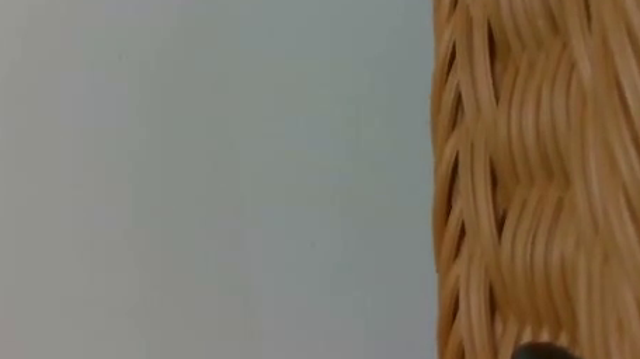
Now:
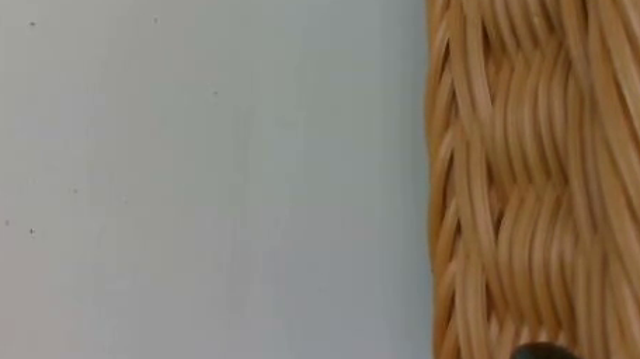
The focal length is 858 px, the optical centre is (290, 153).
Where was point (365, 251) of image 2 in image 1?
[278, 207]
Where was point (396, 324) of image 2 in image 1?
[317, 276]
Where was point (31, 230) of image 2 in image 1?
out of view
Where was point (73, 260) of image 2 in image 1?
out of view
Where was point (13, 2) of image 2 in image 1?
out of view
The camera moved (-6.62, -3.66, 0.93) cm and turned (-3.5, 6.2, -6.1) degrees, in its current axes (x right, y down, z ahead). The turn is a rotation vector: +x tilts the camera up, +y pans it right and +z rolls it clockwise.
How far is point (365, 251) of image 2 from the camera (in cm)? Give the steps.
In image 1: (278, 207)
Lens distortion: small
With the camera's turn undone = (278, 207) rotated by (3.5, -6.2, 6.1) degrees = (182, 148)
Parallax in x = 182 - 365 = -183 px
Pixels from centre = 182 - 290 = -108 px
Depth = (focal length * move right - pixels from centre * move ahead) / parallax = (858 * (-6.62) - (-108) * 0.93) / (-183) = (-5679.96 - (-100.44)) / (-183) = -5579.52 / (-183) = 30.5 cm
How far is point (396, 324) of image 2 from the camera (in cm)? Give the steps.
In image 1: (317, 276)
Lens distortion: small
With the camera's turn undone = (317, 276) rotated by (3.5, -6.2, 6.1) degrees = (214, 220)
Parallax in x = 214 - 396 = -182 px
Pixels from centre = 214 - 290 = -76 px
Depth = (focal length * move right - pixels from centre * move ahead) / parallax = (858 * (-6.62) - (-76) * 0.93) / (-182) = (-5679.96 - (-70.68)) / (-182) = -5609.28 / (-182) = 30.8 cm
